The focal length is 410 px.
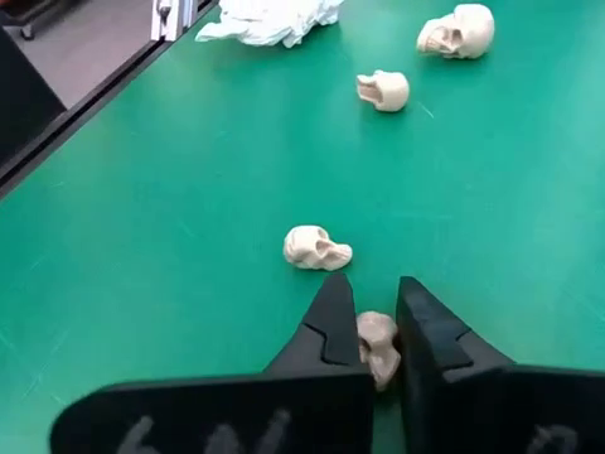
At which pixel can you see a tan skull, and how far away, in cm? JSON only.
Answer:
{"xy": [378, 347], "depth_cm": 9.2}

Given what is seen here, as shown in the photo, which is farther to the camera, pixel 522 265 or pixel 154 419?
pixel 522 265

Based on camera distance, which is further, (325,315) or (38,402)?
(38,402)

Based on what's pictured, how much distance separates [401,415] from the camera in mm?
87

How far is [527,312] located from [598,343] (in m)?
0.017

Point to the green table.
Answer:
[585,227]

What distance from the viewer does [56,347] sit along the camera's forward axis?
11.0cm

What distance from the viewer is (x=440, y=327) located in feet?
0.245

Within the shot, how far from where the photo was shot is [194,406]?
0.038 meters

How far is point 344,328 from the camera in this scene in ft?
0.249

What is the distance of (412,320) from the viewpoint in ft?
0.259

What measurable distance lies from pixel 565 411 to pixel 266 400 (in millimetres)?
27

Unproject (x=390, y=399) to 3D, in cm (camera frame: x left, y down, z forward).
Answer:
(-2.0, 3.8, 8.9)

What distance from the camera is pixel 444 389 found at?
59mm

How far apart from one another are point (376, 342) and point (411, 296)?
0.013m

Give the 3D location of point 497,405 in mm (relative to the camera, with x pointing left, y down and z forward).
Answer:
(-21, 20, 43)

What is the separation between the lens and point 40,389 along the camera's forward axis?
0.350 feet

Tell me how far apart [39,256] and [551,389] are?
137 millimetres

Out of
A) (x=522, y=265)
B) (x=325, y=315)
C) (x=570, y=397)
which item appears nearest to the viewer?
(x=570, y=397)
